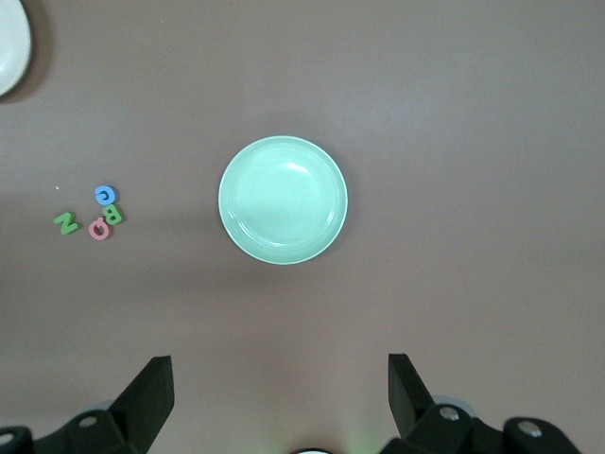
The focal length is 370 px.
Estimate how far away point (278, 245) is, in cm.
58.9
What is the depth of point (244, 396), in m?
0.65
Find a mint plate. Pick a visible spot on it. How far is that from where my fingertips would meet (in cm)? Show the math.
Where the fingertips would meet: at (280, 361), depth ≈ 16.4 cm
Mint plate: at (284, 200), depth ≈ 58.2 cm
Ahead = object depth - fingertip depth = 58.2 - 16.4 = 41.8 cm
Right of the fingertips ≈ -2.2 cm
Down from the fingertips ≈ -10.5 cm
Total distance = √(ahead² + right² + down²) = √(41.8² + (-2.2)² + (-10.5)²) = 43.2 cm
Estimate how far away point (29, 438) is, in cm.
10.2
